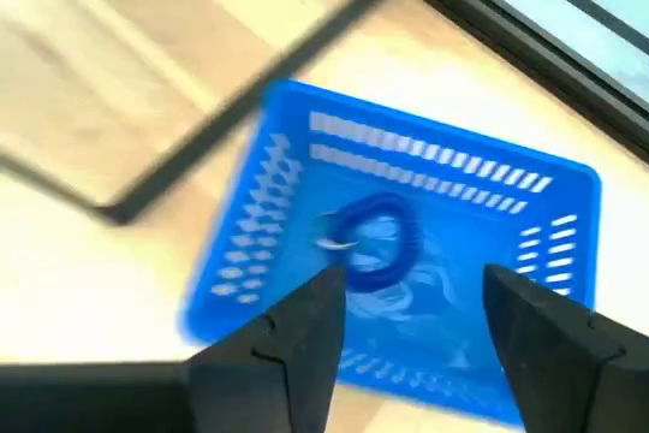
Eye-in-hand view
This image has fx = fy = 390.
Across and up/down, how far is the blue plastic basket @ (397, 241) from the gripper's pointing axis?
0.3 cm left, 3.2 cm down
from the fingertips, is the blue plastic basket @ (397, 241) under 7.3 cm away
no
